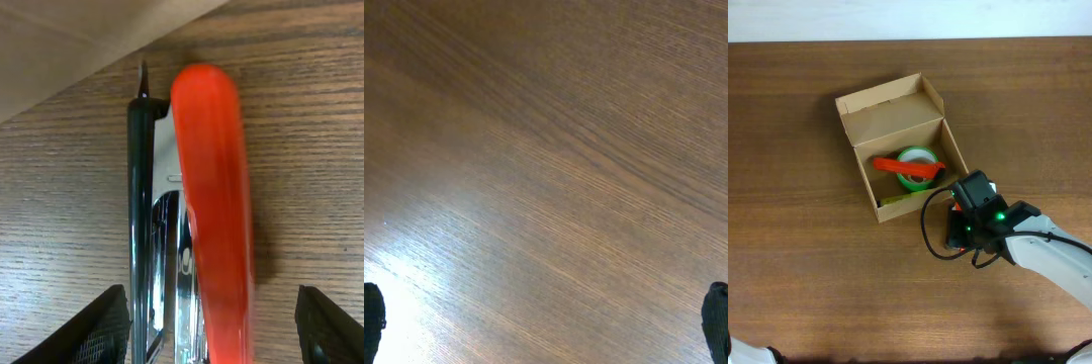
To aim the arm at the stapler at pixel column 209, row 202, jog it 0.001 m to the left and 0.028 m up.
